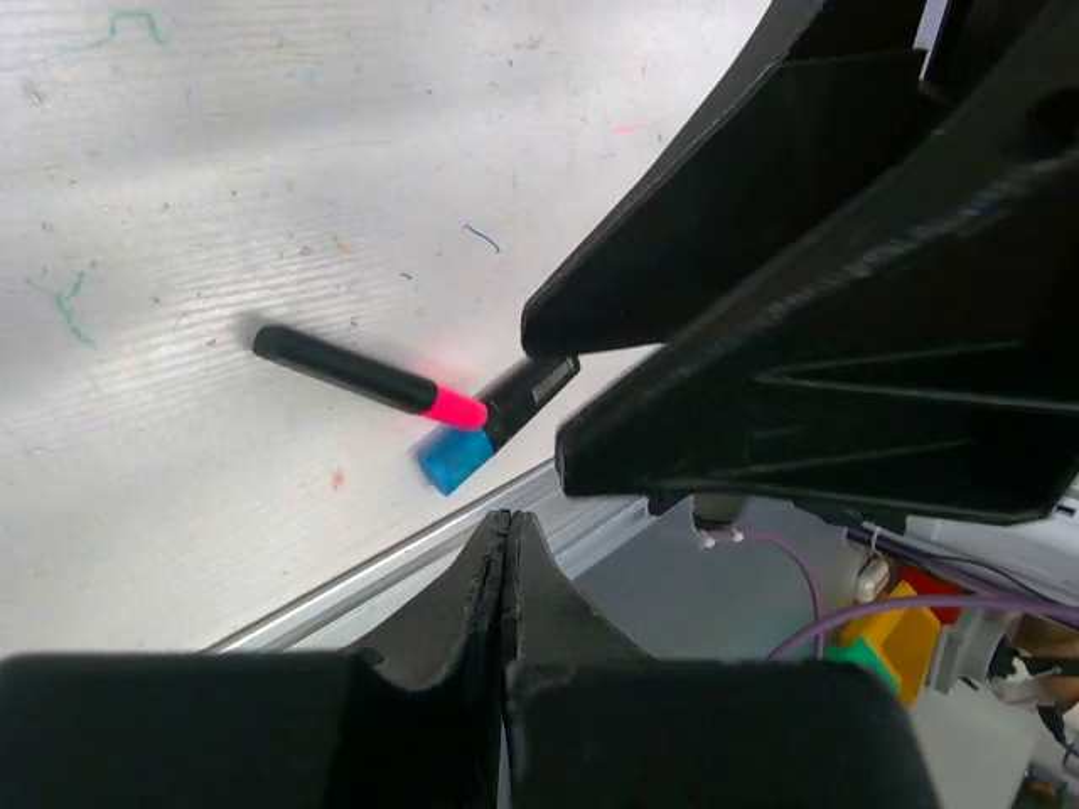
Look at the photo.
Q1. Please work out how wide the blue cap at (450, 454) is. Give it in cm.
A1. Roughly 3 cm.

